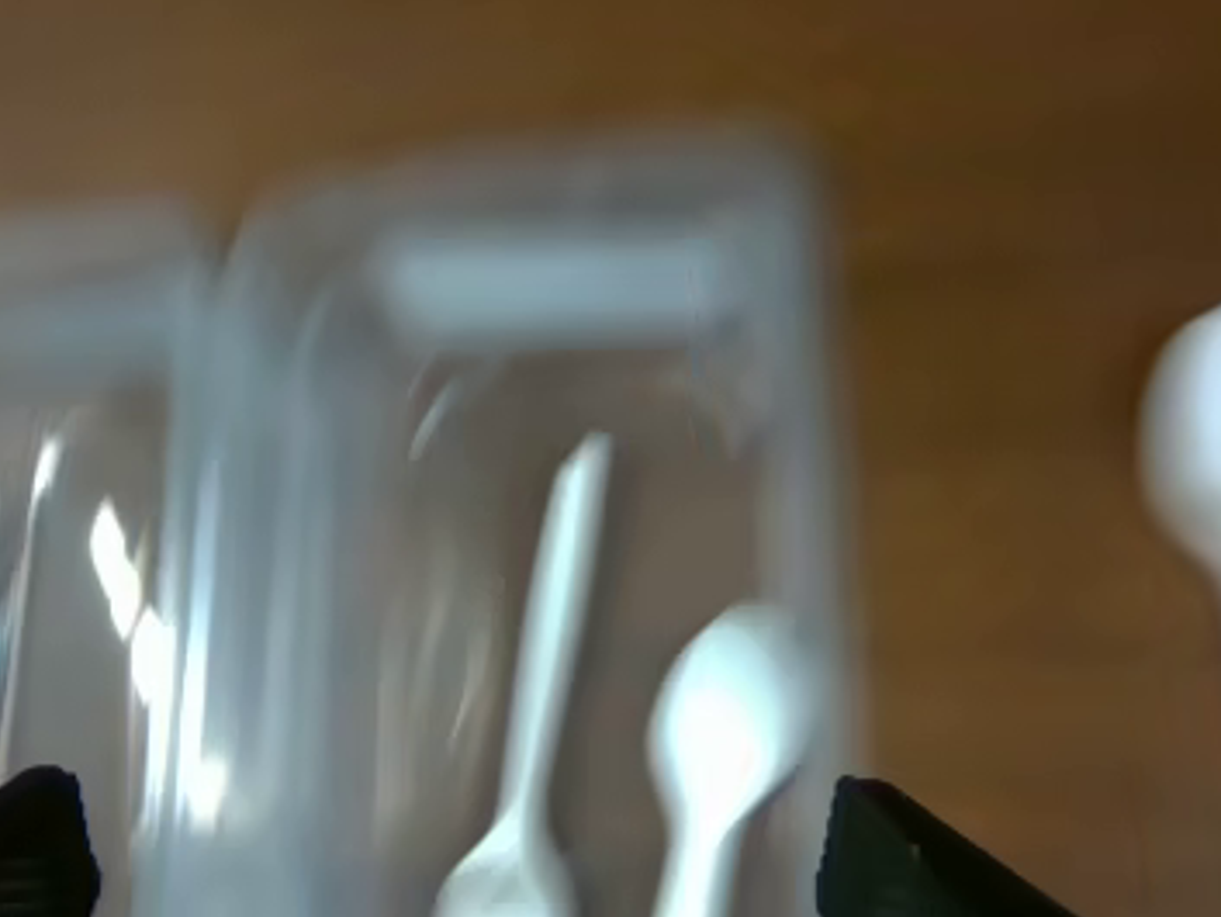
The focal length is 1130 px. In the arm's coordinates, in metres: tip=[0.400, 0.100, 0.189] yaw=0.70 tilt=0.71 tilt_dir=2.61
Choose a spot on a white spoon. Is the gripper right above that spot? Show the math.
White spoon: pixel (735, 707)
Going straight down, the gripper lands at: (676, 728)
Gap right in the image ≈ 0.015 m
Gap up in the image ≈ 0.006 m
Image right, in the arm's axes = (cos(yaw), sin(yaw)) = (cos(0.70), sin(0.70)) = (0.765, 0.644)
Image up, in the arm's axes = (-sin(yaw), cos(yaw)) = (-0.644, 0.765)
Move = gap right * image right + gap up * image up = 0.015 * (0.765, 0.644) + 0.006 * (-0.644, 0.765) = (0.008, 0.014) m
New position = tip + move = (0.400, 0.100) + (0.008, 0.014) = (0.408, 0.114) m
Length of the move = sqrt(0.008^2 + 0.014^2) = 0.016 m
Lined up (within 0.02 m)? 0.016 < 0.02, so yes
